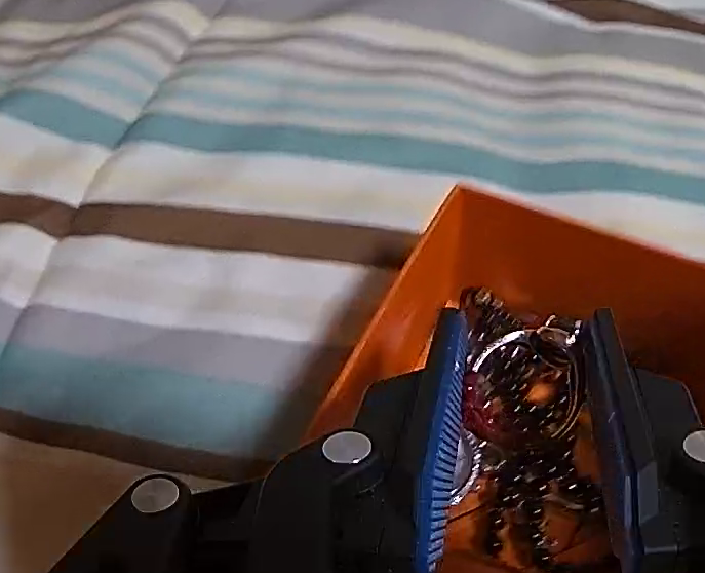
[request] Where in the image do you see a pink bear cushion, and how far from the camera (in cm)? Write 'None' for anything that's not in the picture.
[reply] None
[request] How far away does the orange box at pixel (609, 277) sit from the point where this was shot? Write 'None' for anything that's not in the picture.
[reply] Looks like 17.6 centimeters.
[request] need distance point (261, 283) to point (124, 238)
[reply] About 6.0 centimeters, straight-line.
